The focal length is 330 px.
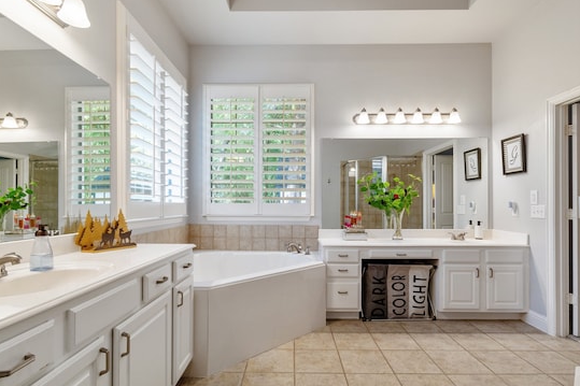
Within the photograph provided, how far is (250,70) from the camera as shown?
12.2ft

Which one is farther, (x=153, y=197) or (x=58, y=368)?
(x=153, y=197)

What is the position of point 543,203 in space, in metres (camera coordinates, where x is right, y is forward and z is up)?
(2.23, 2.91, -0.10)

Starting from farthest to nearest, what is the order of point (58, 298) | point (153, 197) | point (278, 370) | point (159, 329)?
point (153, 197) > point (278, 370) > point (159, 329) > point (58, 298)

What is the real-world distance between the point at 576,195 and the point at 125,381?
3.47 m

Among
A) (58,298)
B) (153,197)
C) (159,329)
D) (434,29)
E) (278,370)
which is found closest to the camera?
(58,298)

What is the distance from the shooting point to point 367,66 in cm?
372

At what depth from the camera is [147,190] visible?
2.60 m

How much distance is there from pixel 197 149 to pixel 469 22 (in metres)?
3.04

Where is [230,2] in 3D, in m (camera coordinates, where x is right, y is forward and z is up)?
(-0.54, 3.04, 1.72)

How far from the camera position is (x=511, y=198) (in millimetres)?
3347

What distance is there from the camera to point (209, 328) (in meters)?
2.19

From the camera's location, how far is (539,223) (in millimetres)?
2988

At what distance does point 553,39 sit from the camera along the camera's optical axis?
283 cm

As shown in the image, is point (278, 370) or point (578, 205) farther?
point (578, 205)

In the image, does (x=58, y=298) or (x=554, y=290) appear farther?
(x=554, y=290)

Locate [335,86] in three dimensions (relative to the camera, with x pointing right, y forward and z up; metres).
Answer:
(0.50, 3.72, 1.18)

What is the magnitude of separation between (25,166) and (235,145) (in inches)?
91.9

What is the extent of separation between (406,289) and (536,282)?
45.5 inches

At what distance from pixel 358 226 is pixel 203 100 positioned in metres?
2.20

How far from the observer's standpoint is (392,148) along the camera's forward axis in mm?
3705

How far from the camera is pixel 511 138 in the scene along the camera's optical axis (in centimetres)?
332

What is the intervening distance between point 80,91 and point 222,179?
6.36ft
